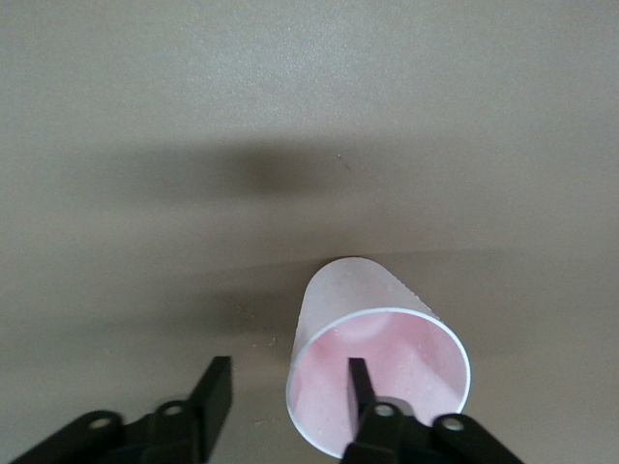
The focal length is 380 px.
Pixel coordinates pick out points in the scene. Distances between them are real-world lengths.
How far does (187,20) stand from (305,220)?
0.380 feet

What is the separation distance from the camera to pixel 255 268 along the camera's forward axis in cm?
22.1

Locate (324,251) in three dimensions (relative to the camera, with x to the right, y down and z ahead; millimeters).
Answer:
(7, 9, 221)

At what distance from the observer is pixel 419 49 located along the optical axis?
189mm

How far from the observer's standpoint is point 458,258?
227 mm

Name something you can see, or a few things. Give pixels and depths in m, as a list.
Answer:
- cup [348, 309]: 0.148 m

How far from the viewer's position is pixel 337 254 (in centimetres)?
22.2

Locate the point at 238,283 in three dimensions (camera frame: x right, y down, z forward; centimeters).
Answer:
(-4.4, 2.8, 22.4)

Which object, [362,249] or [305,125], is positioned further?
[362,249]

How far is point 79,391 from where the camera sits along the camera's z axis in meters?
0.240

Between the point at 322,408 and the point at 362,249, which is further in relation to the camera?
the point at 362,249

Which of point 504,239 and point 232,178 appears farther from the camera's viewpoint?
point 504,239

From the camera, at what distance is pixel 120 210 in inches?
8.08

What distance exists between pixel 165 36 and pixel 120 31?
21 millimetres

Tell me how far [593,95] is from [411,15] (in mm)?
110

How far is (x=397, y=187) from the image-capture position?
21.1 centimetres

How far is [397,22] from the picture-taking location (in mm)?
185

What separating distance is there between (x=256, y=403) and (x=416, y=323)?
12.4 centimetres
